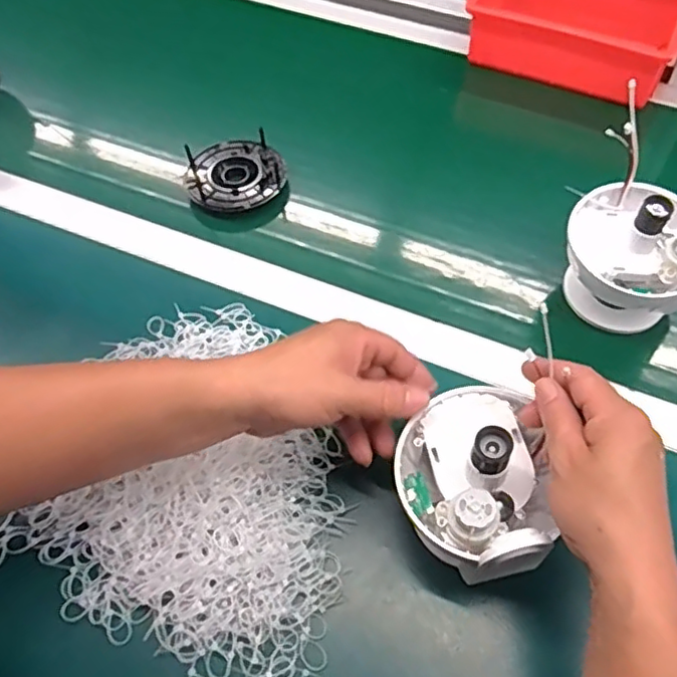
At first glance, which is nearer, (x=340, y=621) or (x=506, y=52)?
(x=340, y=621)

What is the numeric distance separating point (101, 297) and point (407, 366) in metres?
0.315

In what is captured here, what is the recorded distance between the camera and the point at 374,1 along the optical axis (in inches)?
33.80

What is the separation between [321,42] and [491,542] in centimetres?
71.7

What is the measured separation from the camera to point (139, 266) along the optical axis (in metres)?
0.604

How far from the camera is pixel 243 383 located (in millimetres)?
383

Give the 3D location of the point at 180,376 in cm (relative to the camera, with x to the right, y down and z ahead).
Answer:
(-9.5, 2.3, 38.5)

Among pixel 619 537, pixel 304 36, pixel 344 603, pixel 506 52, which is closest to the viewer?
pixel 619 537

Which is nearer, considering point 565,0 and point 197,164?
point 197,164

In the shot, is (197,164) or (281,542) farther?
(197,164)

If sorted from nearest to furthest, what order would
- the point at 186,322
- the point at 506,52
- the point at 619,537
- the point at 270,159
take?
the point at 619,537
the point at 186,322
the point at 270,159
the point at 506,52

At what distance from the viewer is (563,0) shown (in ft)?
2.622

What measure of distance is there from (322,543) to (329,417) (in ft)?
0.365

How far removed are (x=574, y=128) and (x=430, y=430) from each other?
0.501 m

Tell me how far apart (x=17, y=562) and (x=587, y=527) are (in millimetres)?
390

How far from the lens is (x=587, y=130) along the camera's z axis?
0.732 metres

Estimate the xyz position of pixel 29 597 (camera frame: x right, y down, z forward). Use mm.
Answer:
(-211, 179, 445)

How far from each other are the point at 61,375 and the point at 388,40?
63.6cm

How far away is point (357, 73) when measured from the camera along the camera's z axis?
2.716 ft

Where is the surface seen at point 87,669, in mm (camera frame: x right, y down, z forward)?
(-162, 216, 417)

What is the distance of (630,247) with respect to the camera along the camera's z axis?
0.496 meters

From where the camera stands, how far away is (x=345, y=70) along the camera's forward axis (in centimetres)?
83.2

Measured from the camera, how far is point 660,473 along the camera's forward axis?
0.321 metres
